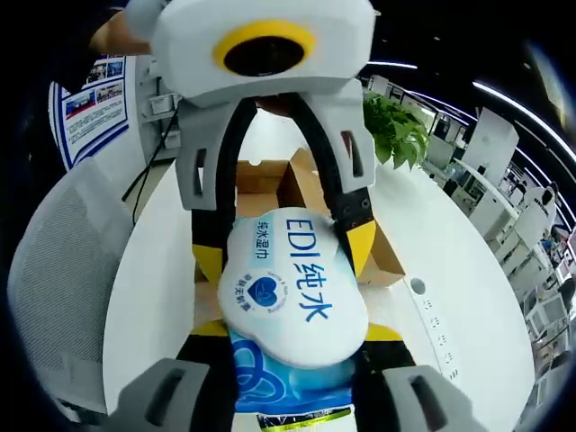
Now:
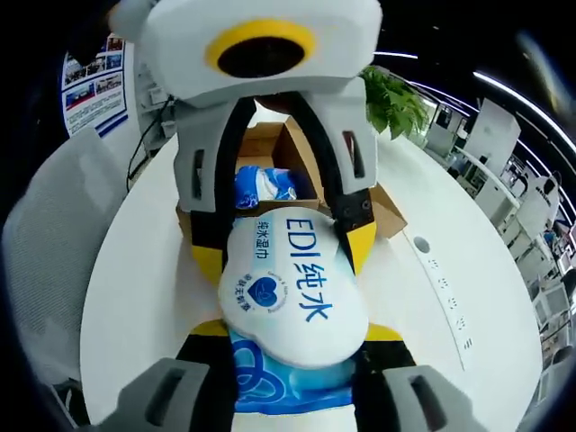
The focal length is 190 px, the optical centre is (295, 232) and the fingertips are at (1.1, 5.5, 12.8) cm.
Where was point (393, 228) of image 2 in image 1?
[392, 279]
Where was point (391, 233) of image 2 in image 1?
[390, 282]
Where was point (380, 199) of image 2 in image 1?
[380, 251]
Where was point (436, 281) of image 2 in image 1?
[428, 321]
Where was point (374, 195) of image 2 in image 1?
[375, 247]
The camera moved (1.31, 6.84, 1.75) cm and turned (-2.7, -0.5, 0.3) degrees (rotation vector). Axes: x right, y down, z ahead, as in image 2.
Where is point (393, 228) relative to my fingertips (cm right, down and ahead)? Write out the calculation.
In image 1: (392, 279)
Lens distortion: too large to triangulate
Depth ≈ 25.5 cm
Right of the camera ≈ 14.5 cm
Down from the camera ≈ -0.7 cm
Offset = (right, down, depth) - fingertips = (14.5, -0.7, 25.5) - (1.1, 5.5, 12.8) = (13.4, -6.2, 12.7) cm
Is that point where the fingertips would close? no
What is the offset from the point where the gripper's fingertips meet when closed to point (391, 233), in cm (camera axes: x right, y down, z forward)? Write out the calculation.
In image 1: (390, 282)
Lens distortion: too large to triangulate
Depth ≈ 26.6 cm
Right of the camera ≈ 14.6 cm
Down from the camera ≈ 0.1 cm
Offset = (right, down, depth) - fingertips = (14.6, 0.1, 26.6) - (1.1, 5.5, 12.8) = (13.5, -5.4, 13.8) cm
Is that point where the fingertips would close? no
